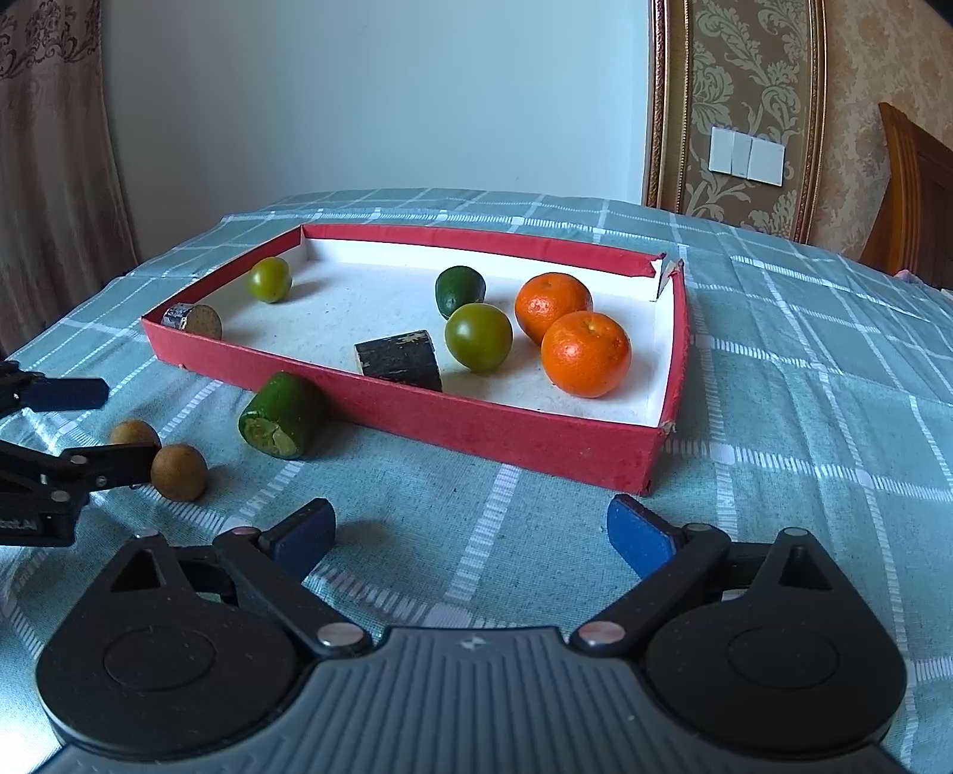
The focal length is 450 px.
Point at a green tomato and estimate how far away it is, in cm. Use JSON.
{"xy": [269, 278], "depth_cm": 29.6}
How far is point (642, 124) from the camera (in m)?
0.69
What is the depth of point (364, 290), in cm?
32.1
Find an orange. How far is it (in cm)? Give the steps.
Location: (587, 350)
Endpoints: (541, 354), (631, 354)
Apparent size = 631 - 541 = 90 px
Actual size ~ 4.3 cm
Distance from the camera = focal length * actual size / apparent size = 450 * 4.3 / 90 = 21.5 cm
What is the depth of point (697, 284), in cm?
33.9
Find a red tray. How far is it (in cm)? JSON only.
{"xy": [362, 280], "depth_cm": 33.4}
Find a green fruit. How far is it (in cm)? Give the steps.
Location: (477, 334)
Endpoints: (451, 315), (507, 355)
Apparent size = sqrt((507 - 451)**2 + (355 - 315)**2) = 69 px
Actual size ~ 3.5 cm
Distance from the camera = focal length * actual size / apparent size = 450 * 3.5 / 69 = 22.8 cm
